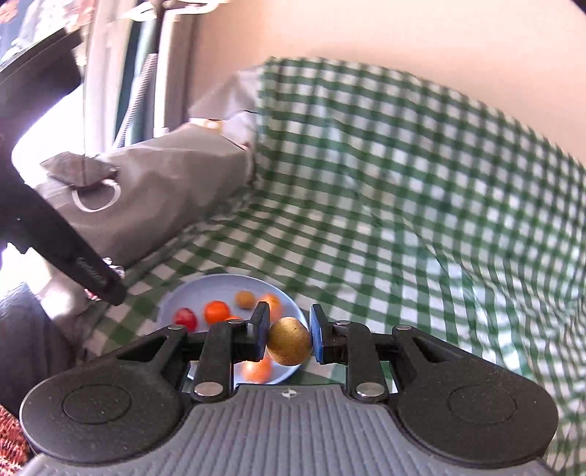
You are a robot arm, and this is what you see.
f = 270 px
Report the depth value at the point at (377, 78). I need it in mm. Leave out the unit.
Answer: 606
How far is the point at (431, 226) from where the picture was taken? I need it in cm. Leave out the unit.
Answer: 64.6
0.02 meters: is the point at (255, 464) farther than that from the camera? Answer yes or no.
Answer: yes
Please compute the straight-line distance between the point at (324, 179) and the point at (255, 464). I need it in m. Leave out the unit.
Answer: 0.698
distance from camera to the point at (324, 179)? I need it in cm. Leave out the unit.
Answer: 69.5
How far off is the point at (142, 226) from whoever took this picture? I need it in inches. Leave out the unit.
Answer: 14.7
